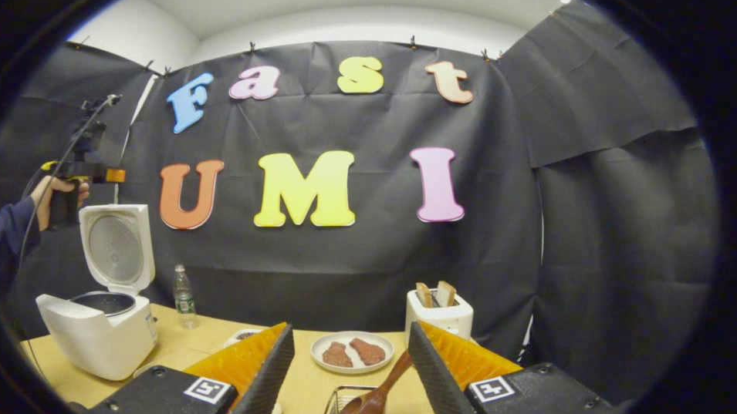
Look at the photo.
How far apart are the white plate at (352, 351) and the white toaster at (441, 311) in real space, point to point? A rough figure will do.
Somewhere around 26 centimetres.
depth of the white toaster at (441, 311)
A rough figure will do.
That's 43 centimetres.
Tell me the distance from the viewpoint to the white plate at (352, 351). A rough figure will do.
It's roughly 51 centimetres from the lens.
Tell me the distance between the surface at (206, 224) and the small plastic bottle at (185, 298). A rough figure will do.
The distance is about 34 centimetres.
